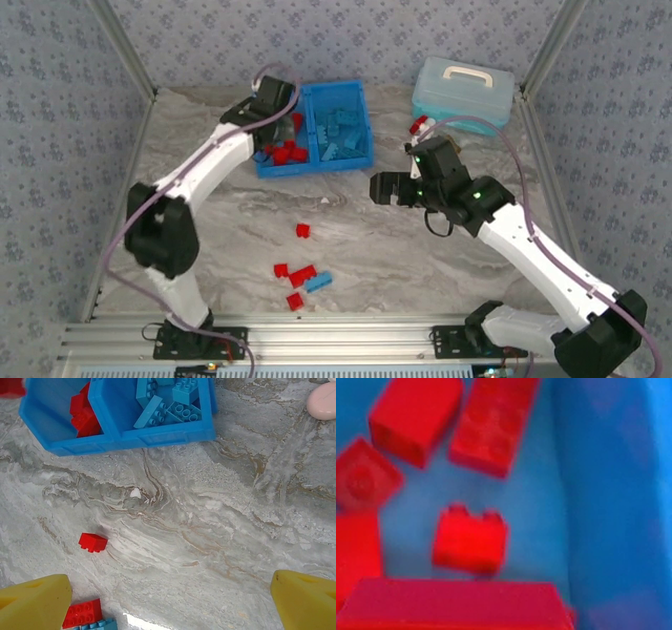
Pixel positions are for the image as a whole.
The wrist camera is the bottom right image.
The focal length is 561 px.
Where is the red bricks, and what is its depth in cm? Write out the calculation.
Location: (417, 413)
Edge pixels: (384, 390), (446, 427)
Size in pixels = sqrt((446 - 384)**2 + (427 - 390)**2) = 72 px
Actual size ~ 3.4 cm
Distance from the camera = focal length * actual size / size in pixels = 561 * 3.4 / 72 = 26.5 cm
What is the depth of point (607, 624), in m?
0.220
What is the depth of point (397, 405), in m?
0.262
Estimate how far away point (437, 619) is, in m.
0.076
